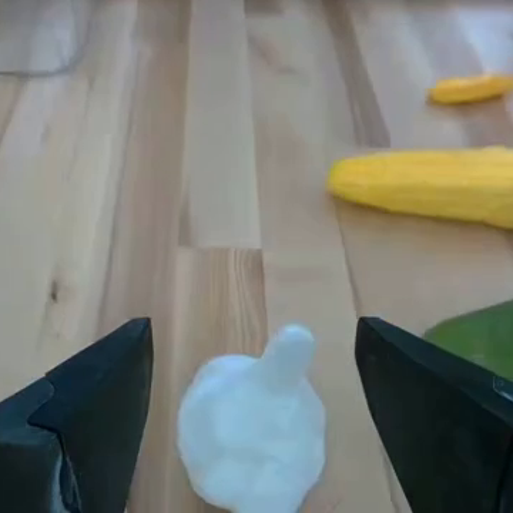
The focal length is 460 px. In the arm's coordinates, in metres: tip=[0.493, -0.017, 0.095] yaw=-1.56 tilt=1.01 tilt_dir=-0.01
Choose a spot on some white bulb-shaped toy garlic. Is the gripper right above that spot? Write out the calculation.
White bulb-shaped toy garlic: pixel (254, 425)
Spot straight below the gripper: (237, 421)
Gap right in the picture ≈ 0.006 m
Gap up in the picture ≈ -0.002 m
Picture right, in the arm's axes = (cos(yaw), sin(yaw)) = (cos(-1.56), sin(-1.56)) = (0.011, -1.000)
Picture up, in the arm's axes = (-sin(yaw), cos(yaw)) = (1.000, 0.011)
Move = gap right × picture right + gap up × picture up = 0.006 × (0.011, -1.000) + (-0.002) × (1.000, 0.011) = (-0.002, -0.006) m
New position = tip + move = (0.493, -0.017) + (-0.002, -0.006) = (0.491, -0.023) m
Length of the move = √((-0.002)² + (-0.006)²) = 0.006 m
Lined up (within 0.02 m)? 0.006 < 0.02, so yes
